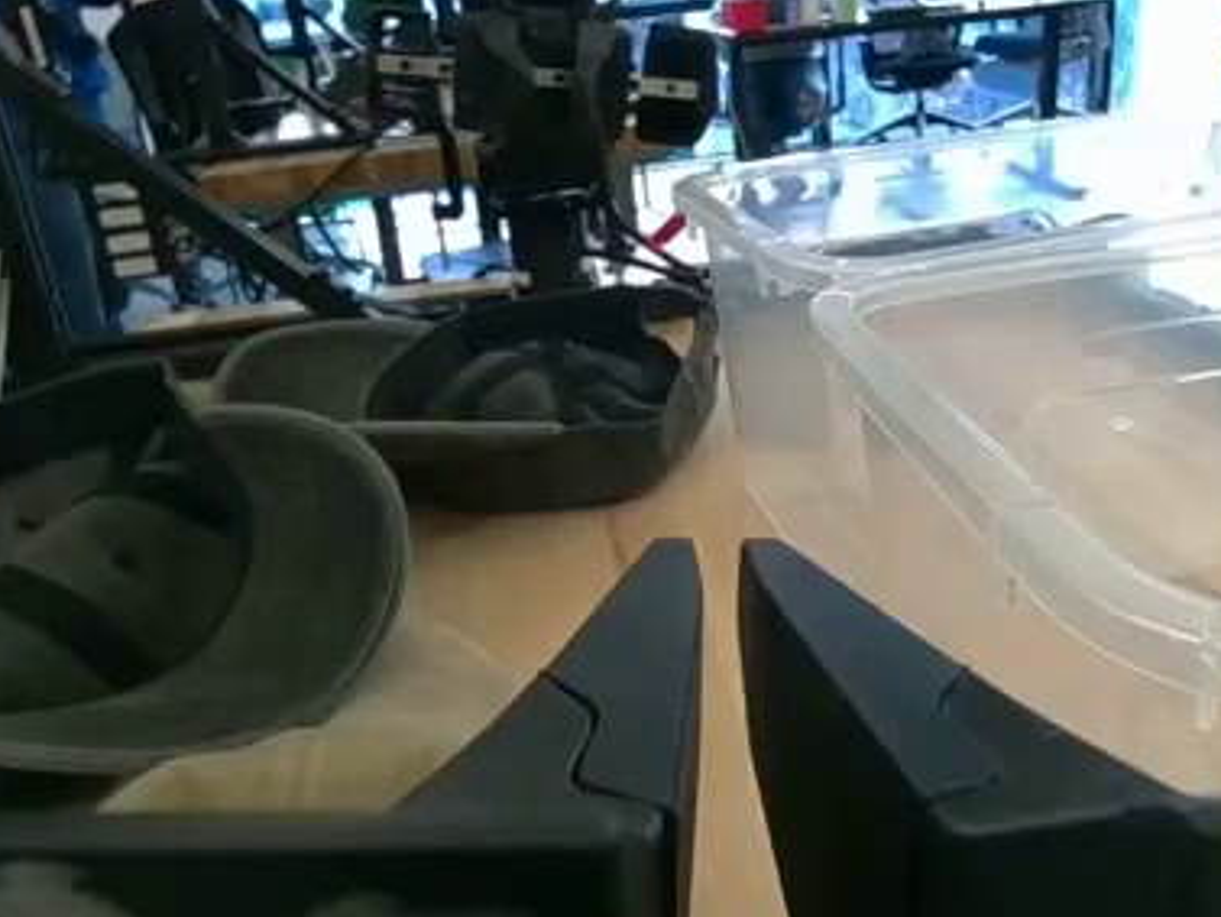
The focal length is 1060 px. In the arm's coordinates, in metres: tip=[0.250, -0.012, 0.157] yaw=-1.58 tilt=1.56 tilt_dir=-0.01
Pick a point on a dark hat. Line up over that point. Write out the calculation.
Dark hat: pixel (529, 406)
Going straight down, the gripper lands at: (759, 800)
Error right in the picture: about -0.079 m
Error up in the picture: about 0.387 m
Picture right, in the arm's axes = (cos(yaw), sin(yaw)) = (cos(-1.58), sin(-1.58)) = (-0.009, -1.000)
Picture up, in the arm's axes = (-sin(yaw), cos(yaw)) = (1.000, -0.009)
Move = error right * picture right + error up * picture up = -0.079 * (-0.009, -1.000) + 0.387 * (1.000, -0.009) = (0.388, 0.076) m
Target = tip + move = (0.250, -0.012) + (0.388, 0.076) = (0.638, 0.064) m
Distance to move = sqrt(0.388^2 + 0.076^2) = 0.395 m
Lined up before moving (within 0.02 m)? 0.395 >= 0.02, so no
